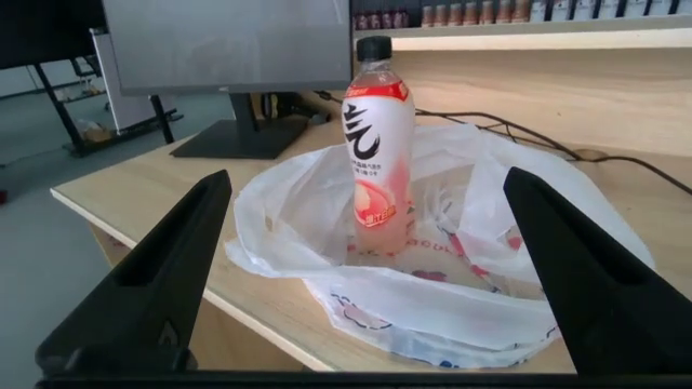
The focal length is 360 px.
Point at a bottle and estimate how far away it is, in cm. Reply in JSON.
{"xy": [378, 111], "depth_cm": 29.5}
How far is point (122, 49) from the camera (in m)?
0.679
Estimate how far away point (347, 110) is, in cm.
30.9
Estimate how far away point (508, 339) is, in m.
0.251
